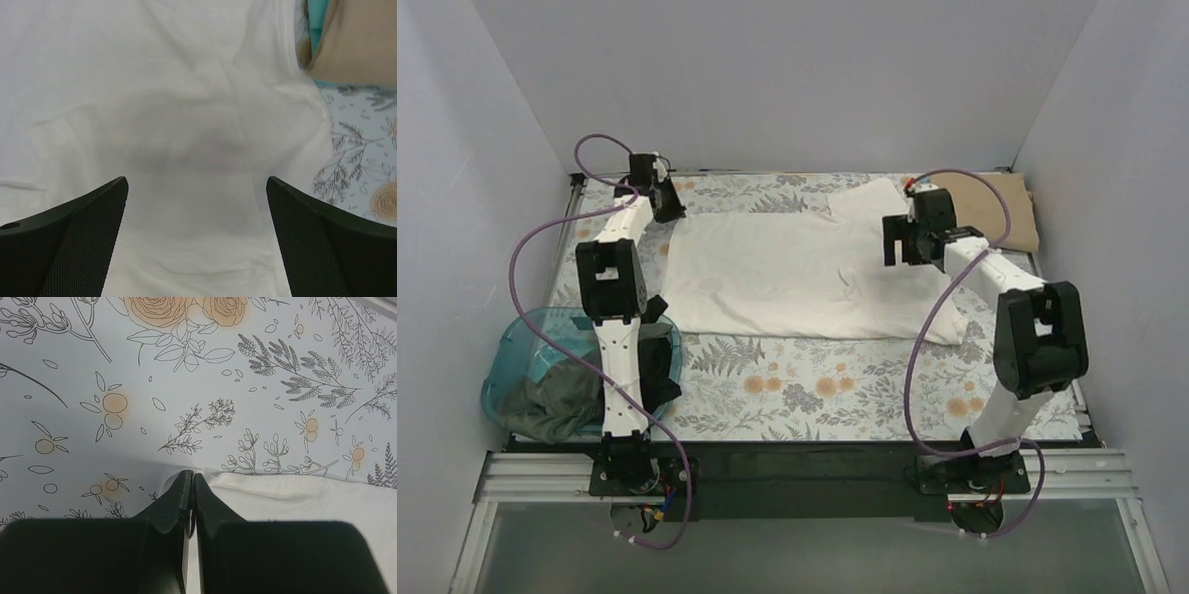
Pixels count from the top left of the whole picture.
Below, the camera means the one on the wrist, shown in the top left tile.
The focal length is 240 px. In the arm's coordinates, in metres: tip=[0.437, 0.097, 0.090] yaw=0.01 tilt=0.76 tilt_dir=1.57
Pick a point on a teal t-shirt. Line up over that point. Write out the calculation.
Teal t-shirt: pixel (315, 28)
Where the gripper would land: (197, 163)
Offset right in the image ≈ 0.096 m
Offset up in the image ≈ 0.114 m
Image right, in the arm's axes = (cos(yaw), sin(yaw)) = (cos(0.01), sin(0.01)) = (1.000, 0.010)
Image up, in the arm's axes = (-sin(yaw), cos(yaw)) = (-0.010, 1.000)
Move = offset right × image right + offset up × image up = 0.096 × (1.000, 0.010) + 0.114 × (-0.010, 1.000) = (0.095, 0.115) m
Goal = tip + move = (0.437, 0.097) + (0.095, 0.115) = (0.532, 0.212) m
Distance to move = √(0.095² + 0.115²) = 0.149 m
Lined up to begin with (within 0.02 m)? 0.149 ≥ 0.02, so no
